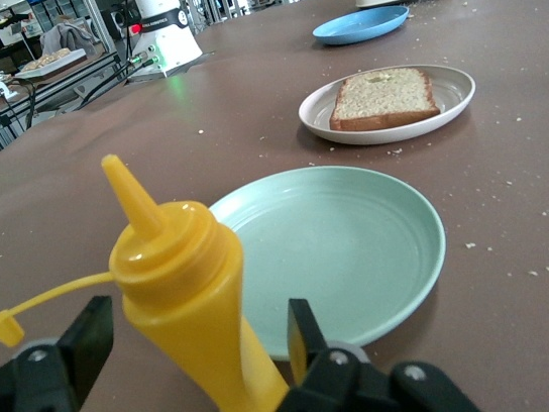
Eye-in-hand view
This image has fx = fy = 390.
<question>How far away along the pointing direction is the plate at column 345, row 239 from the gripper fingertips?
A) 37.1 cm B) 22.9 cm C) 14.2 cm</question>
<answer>C)</answer>
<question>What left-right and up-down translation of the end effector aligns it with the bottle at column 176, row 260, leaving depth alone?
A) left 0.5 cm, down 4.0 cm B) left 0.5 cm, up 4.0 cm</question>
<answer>B)</answer>
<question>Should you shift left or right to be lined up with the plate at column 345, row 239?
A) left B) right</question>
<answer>B)</answer>
